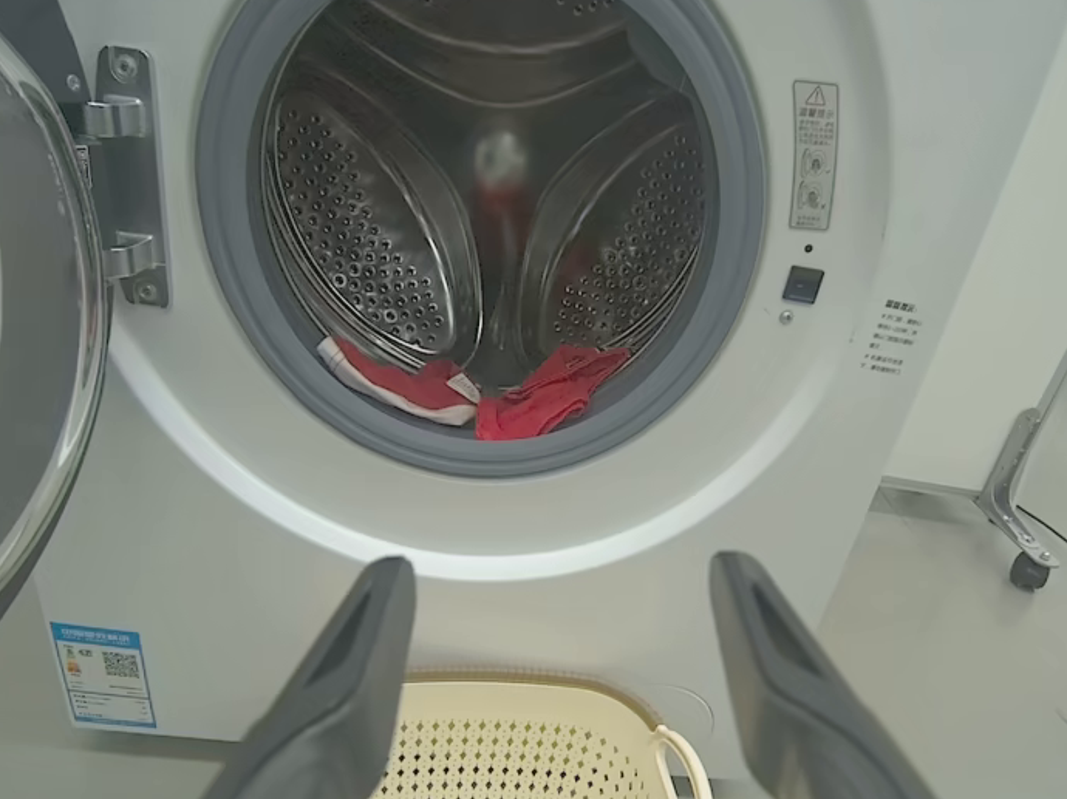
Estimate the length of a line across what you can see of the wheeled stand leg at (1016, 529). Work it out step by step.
Actual size ≈ 23.0 cm
Endpoints: (1006, 439), (1024, 590)
Size in pixels = √((1024 - 1006)² + (590 - 439)²) = 152 px
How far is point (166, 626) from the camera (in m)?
0.525
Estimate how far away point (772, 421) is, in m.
0.478
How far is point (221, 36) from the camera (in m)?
0.364
